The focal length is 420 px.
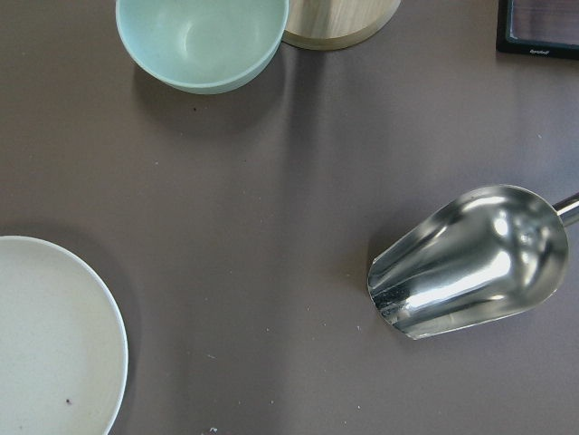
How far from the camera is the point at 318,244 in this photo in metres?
0.356

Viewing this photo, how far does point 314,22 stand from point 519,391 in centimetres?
35.5

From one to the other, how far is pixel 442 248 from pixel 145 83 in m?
0.294

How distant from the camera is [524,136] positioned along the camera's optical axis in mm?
362

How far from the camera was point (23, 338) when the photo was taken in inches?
13.74

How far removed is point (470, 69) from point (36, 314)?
43.0 centimetres

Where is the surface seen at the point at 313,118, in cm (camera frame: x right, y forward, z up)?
(2.0, 37.0, 8.6)

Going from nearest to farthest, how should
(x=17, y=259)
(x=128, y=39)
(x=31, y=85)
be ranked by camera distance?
(x=128, y=39) < (x=17, y=259) < (x=31, y=85)

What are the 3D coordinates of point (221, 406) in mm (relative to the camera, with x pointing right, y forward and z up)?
(-57, 342, -156)

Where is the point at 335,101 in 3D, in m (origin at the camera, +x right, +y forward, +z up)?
(0.039, 0.371, 0.101)

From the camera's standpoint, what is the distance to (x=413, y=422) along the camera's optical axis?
336 mm

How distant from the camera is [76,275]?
0.346 meters

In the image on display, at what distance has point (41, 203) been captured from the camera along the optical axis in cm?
36.7

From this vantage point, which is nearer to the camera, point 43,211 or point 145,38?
point 145,38

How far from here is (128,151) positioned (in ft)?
1.216

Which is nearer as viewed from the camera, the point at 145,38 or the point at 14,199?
the point at 145,38

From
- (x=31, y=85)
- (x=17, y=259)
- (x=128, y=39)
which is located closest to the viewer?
(x=128, y=39)

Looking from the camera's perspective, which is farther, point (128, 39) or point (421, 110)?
point (421, 110)

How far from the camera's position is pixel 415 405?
33.8cm

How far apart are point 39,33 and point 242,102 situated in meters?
0.203

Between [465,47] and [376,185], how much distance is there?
149mm

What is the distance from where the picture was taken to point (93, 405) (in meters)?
0.336

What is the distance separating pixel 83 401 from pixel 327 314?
0.211m
